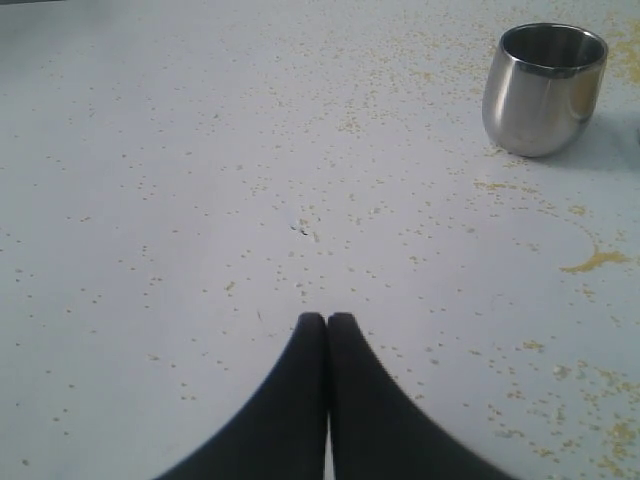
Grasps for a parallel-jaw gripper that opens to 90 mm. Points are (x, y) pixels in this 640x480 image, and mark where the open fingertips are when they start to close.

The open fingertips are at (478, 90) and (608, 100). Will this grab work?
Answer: Yes

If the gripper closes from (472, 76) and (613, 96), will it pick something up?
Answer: Yes

